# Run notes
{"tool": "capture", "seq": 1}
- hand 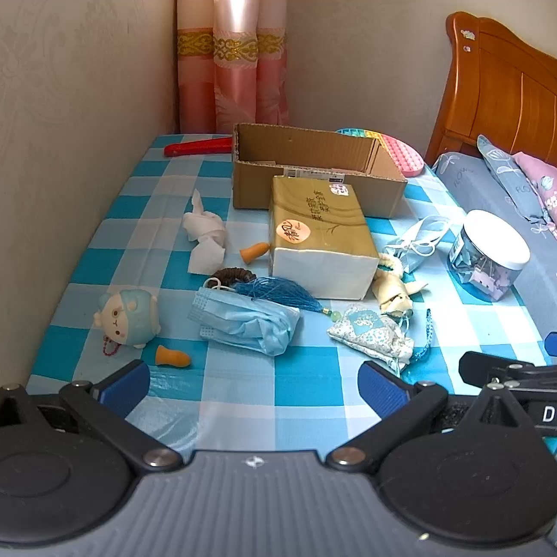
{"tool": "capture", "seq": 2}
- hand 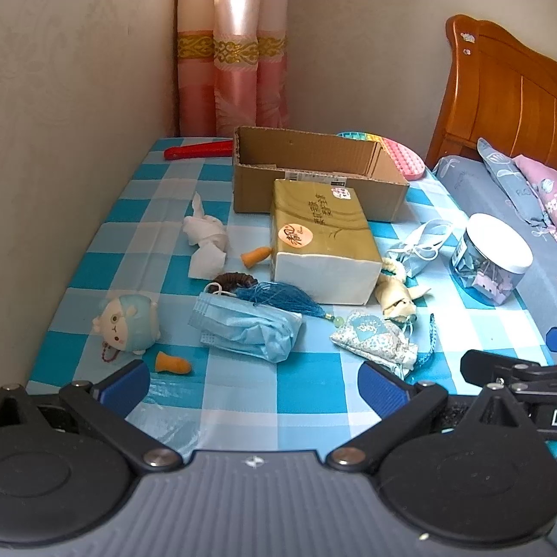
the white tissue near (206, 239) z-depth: 32.0 cm
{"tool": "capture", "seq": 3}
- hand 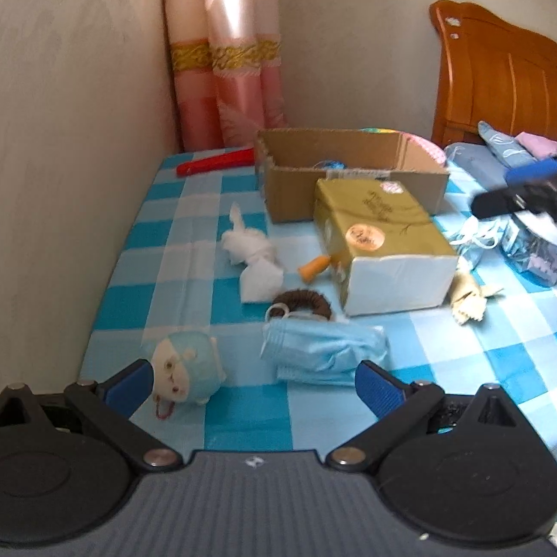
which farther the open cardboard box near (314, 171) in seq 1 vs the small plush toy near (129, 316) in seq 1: the open cardboard box
